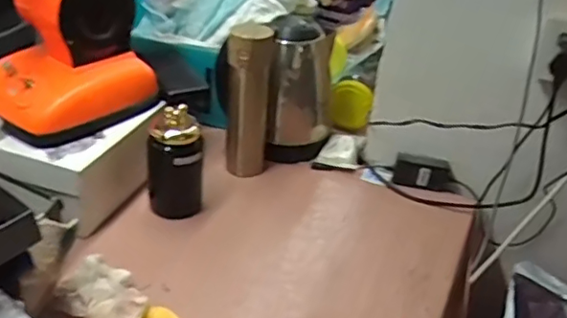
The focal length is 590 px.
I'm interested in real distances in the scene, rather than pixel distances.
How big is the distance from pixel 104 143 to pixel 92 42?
0.456ft

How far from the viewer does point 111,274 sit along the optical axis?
28.07 inches

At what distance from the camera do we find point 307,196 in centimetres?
92.5

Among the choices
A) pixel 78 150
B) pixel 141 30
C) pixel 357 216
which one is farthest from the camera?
pixel 141 30

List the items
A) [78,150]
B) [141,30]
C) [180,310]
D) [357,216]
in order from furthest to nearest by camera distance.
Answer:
[141,30]
[357,216]
[78,150]
[180,310]

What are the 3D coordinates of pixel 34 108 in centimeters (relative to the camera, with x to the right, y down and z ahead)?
(-32.5, -6.6, 77.5)

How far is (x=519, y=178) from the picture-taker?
92.8 cm

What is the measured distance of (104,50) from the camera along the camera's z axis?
830mm

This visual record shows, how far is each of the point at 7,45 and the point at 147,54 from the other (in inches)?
9.99

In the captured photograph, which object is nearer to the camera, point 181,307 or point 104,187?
point 181,307

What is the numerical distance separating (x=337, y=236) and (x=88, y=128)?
372mm

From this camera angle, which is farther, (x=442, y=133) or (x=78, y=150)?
(x=442, y=133)

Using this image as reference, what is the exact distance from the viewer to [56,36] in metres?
0.776

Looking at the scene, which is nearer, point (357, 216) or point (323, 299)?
point (323, 299)

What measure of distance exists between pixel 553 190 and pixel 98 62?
66.0cm

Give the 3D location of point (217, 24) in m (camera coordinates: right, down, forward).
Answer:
(-0.115, -0.236, 1.037)

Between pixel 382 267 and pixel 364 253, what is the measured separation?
37mm

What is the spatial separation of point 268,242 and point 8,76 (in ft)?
1.377

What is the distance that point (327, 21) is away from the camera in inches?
50.21

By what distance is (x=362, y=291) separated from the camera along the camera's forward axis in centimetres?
75.3

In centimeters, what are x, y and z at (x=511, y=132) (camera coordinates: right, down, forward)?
(32.8, -3.8, 84.9)

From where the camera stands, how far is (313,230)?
84.1 centimetres

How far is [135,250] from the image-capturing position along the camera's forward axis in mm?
767
